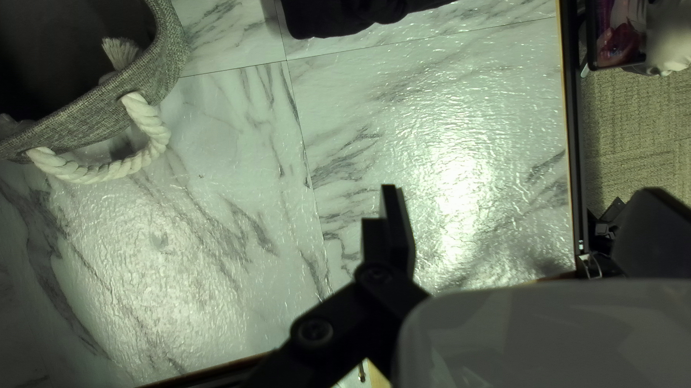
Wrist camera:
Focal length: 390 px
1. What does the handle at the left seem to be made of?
It seems to be made of thick, twisted white rope.
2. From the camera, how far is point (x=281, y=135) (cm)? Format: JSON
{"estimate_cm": 40.7}
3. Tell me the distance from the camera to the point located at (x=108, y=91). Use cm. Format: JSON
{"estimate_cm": 26.7}
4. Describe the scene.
A black gripper reaches over a shiny white surface with grey marble veining. A grey woven container with a rope handle is at the upper left, and a dark object sits at the top edge. A pale, smooth object fills the lower right, with a beige textured floor and some clutter beyond the surface's right edge.
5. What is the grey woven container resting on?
The marble-patterned surface
